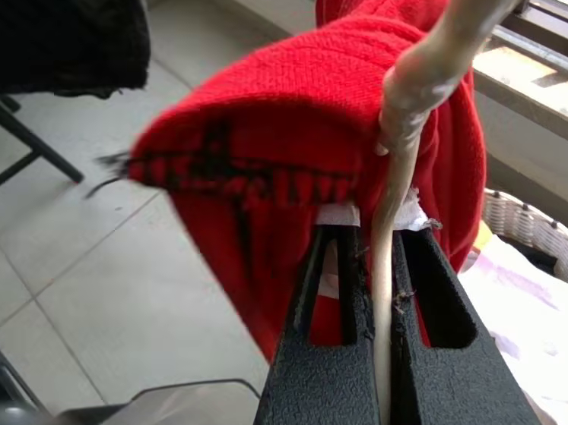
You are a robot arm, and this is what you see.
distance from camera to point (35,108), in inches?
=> Approx. 57.2 inches.
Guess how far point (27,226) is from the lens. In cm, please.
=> Approx. 124.3 centimetres.
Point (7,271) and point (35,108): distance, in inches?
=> Approx. 20.0 inches.
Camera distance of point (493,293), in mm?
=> Approx. 567 millimetres.
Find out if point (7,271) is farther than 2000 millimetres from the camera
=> No.
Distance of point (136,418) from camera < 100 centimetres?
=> Yes.
